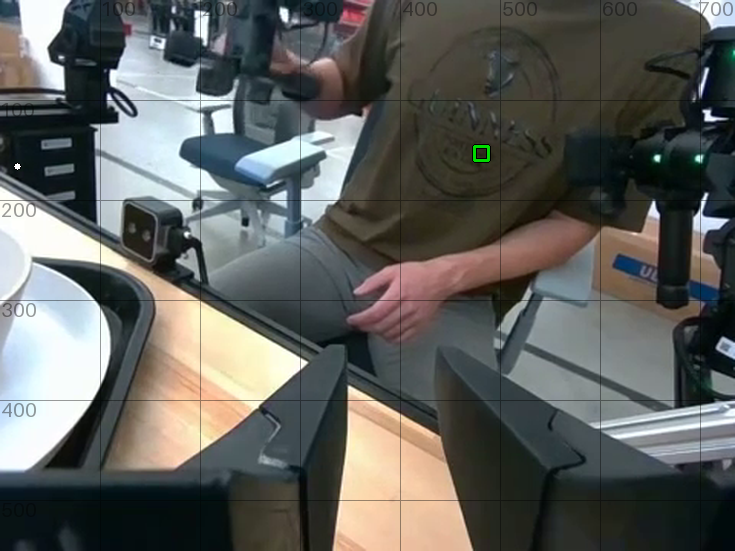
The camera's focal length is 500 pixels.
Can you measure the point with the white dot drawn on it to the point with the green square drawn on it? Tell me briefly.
64.2 cm
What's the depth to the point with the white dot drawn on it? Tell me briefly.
About 68.4 cm.
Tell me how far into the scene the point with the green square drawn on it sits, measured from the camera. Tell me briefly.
Looks like 59.4 cm.
